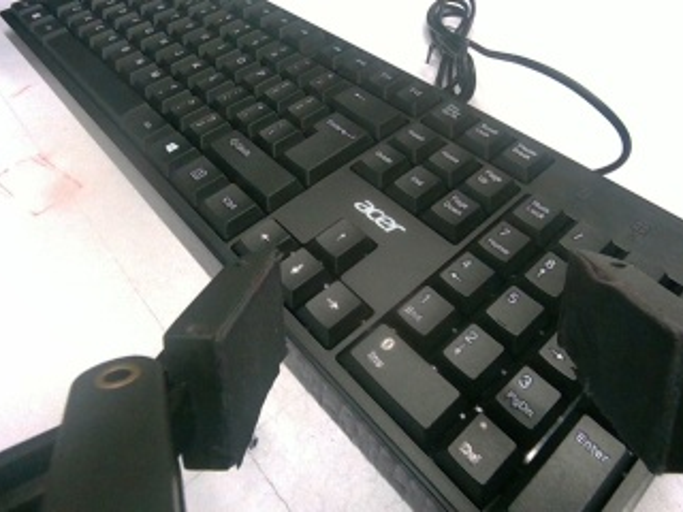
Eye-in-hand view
What's the camera-distance offset of the spot at pixel (560,210) beyond the spot at pixel (483,481)? Measure in mm. No need to be exact.
Roughly 47 mm
Along the optical axis, what's the offset from the spot at pixel (173,397) to the spot at pixel (65,316)? Measure in mm. No need to be exact.
Roughly 112 mm
Tell me how far into the scene the spot at pixel (477,382) sits, measured from the camera. Measure in mm. No need to be exact.
Roughly 127 mm
